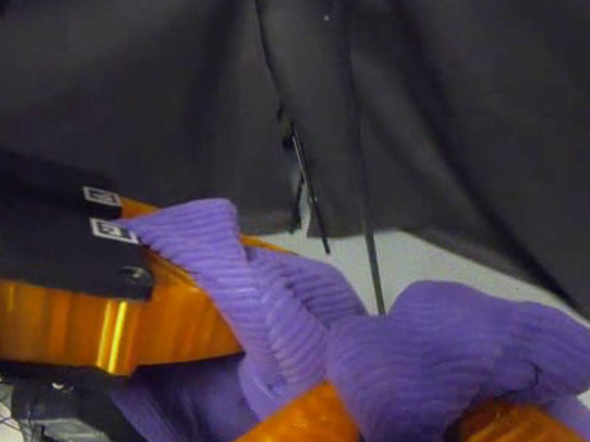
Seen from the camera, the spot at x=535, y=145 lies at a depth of 0.697 m.
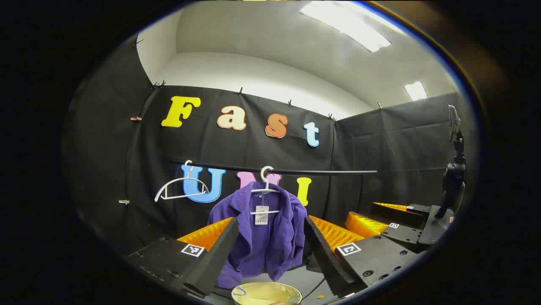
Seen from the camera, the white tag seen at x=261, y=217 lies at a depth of 0.487 m.
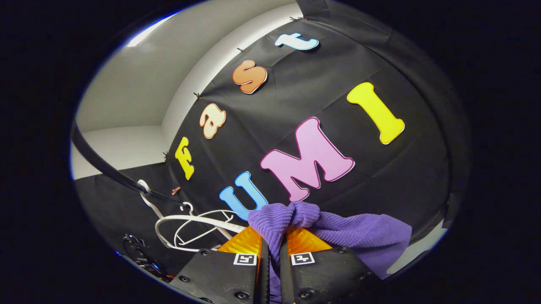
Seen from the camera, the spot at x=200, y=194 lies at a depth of 0.824 m.
